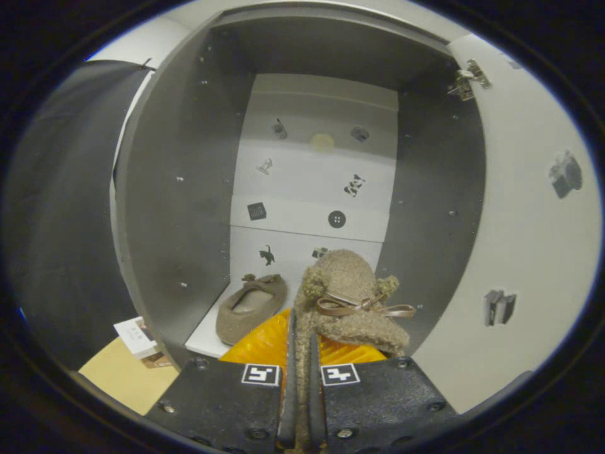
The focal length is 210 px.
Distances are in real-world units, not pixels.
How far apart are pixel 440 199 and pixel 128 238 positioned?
375 mm

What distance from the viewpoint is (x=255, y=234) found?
0.436m

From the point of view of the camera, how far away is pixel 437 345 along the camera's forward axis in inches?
6.43

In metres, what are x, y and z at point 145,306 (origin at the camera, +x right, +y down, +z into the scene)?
(-0.174, 0.098, 0.162)

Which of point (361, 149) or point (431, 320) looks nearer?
point (431, 320)

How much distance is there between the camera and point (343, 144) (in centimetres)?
40.6

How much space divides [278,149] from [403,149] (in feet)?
0.871

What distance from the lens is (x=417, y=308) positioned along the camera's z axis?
0.245m

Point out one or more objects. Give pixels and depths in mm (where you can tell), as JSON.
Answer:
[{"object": "fuzzy slipper", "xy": [352, 296]}, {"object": "open shoe cabinet", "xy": [172, 189], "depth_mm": 207}]

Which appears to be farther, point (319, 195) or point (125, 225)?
point (319, 195)

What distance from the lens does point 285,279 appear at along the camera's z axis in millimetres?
455

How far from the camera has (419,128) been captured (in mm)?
295

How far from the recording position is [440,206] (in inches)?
9.44

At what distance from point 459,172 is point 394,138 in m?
0.255

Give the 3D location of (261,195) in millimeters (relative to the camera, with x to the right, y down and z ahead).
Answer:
(-84, -75, 421)

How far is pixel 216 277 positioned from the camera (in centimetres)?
37.2

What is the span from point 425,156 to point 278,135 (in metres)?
0.294

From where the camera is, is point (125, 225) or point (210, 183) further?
point (210, 183)
